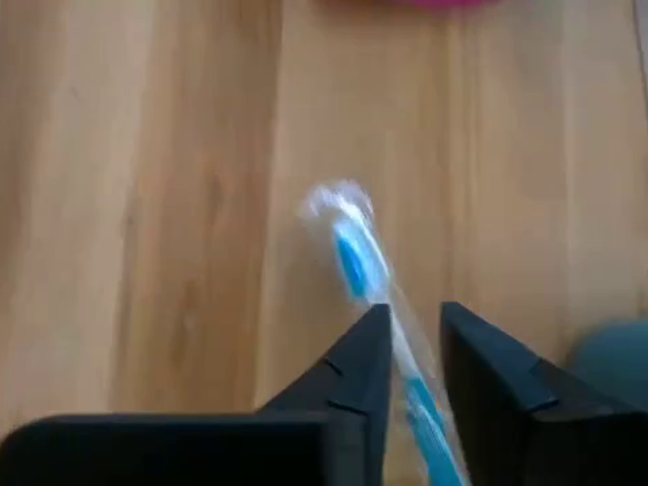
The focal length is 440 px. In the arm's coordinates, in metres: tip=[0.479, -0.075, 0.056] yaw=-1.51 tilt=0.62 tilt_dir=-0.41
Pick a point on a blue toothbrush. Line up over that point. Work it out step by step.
Blue toothbrush: at (355, 265)
Going straight down, the gripper lands at: (360, 319)
Gap right in the picture: about -0.004 m
Gap up in the picture: about 0.019 m
Picture right, in the arm's axes = (cos(yaw), sin(yaw)) = (cos(-1.51), sin(-1.51)) = (0.061, -0.998)
Picture up, in the arm's axes = (-sin(yaw), cos(yaw)) = (0.998, 0.061)
Move = gap right * picture right + gap up * picture up = -0.004 * (0.061, -0.998) + 0.019 * (0.998, 0.061) = (0.019, 0.005) m
New position = tip + move = (0.479, -0.075) + (0.019, 0.005) = (0.498, -0.070) m
Distance to move = sqrt(0.019^2 + 0.005^2) = 0.01965 m
Lined up before the move (within 0.02 m)? 0.01965 < 0.02, so yes
